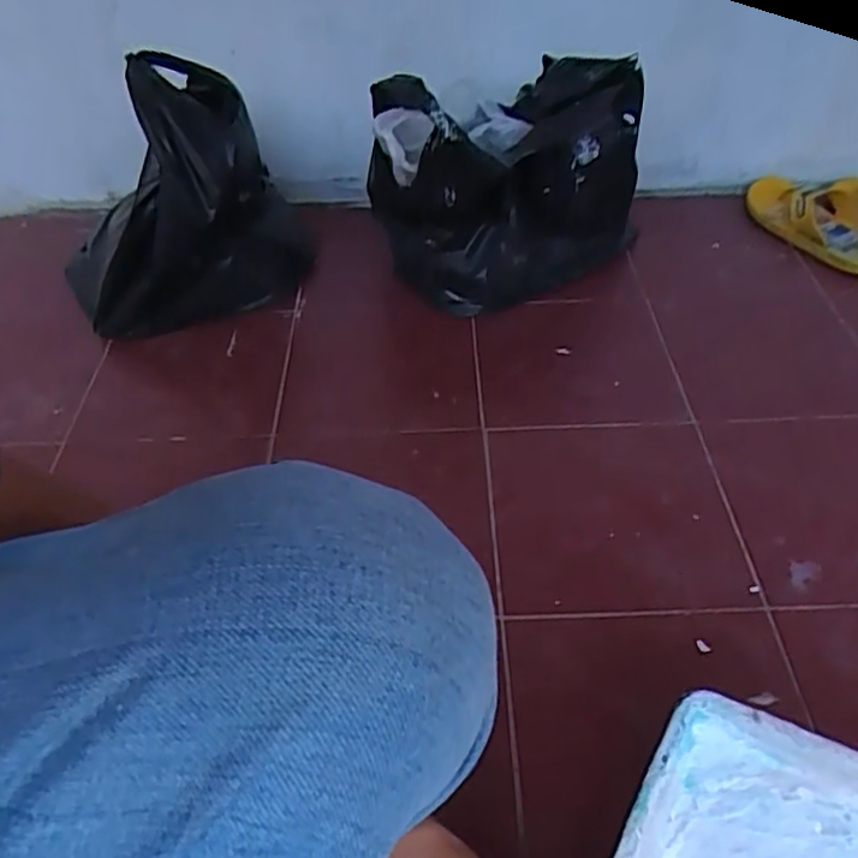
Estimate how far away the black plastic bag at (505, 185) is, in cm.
77.7
